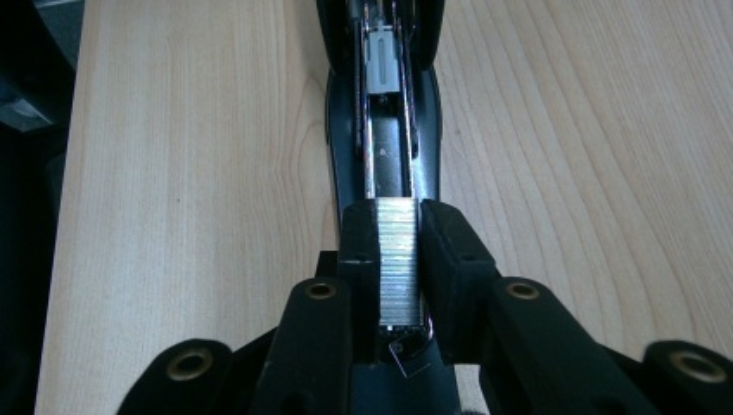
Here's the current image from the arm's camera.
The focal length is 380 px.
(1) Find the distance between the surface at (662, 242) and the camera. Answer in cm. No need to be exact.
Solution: roughly 16 cm
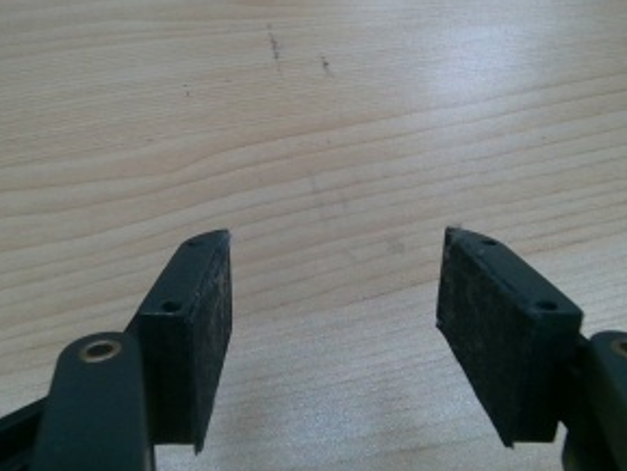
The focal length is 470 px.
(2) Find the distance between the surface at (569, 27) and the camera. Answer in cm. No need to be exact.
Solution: roughly 24 cm
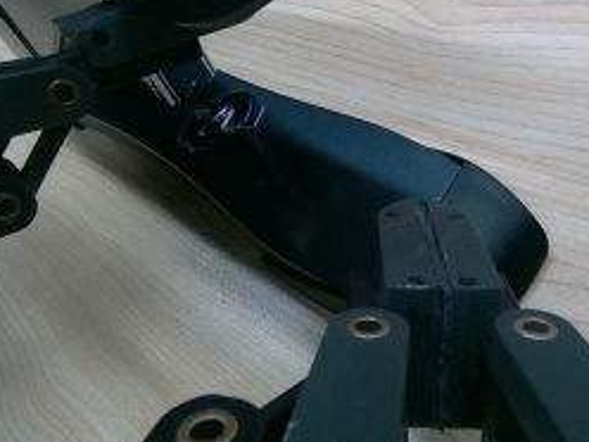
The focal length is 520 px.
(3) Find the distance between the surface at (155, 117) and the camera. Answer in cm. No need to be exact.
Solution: roughly 18 cm
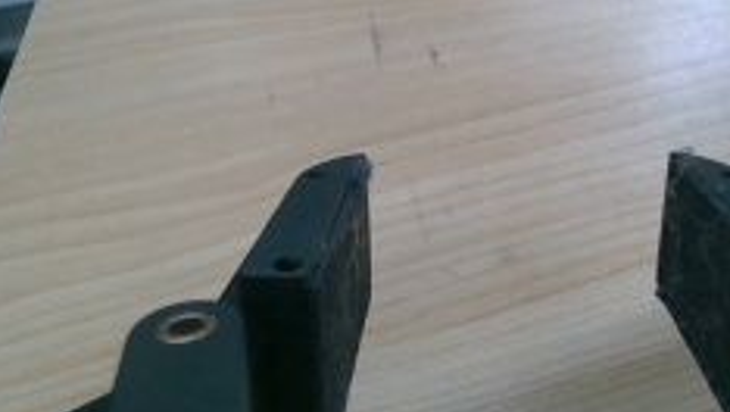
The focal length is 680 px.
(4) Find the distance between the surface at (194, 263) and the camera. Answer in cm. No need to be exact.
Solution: roughly 21 cm
